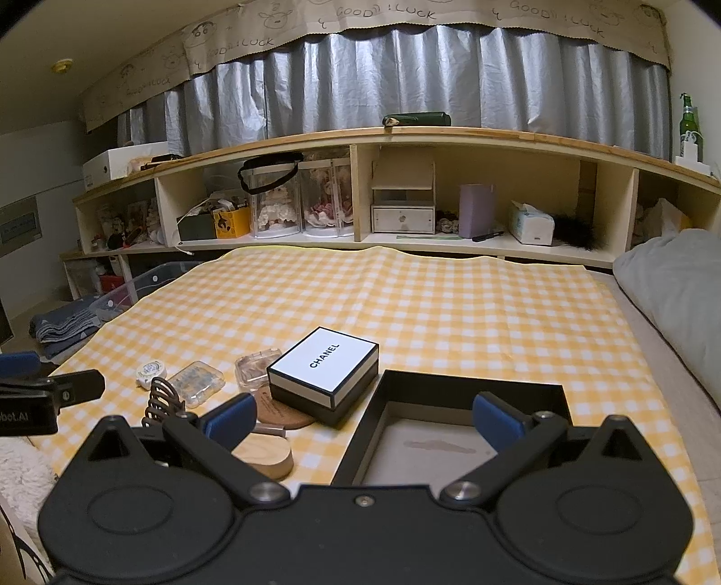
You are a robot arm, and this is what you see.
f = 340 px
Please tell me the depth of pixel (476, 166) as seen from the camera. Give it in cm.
87.4 cm from the camera.

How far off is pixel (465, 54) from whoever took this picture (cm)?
I'd estimate 77.8 cm.

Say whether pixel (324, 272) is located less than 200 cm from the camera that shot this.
yes

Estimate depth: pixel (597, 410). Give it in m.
Estimated at 0.340 m.

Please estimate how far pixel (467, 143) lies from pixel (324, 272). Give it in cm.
That's roughly 43.4 cm.

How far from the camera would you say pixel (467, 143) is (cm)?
It's 65.6 cm away.

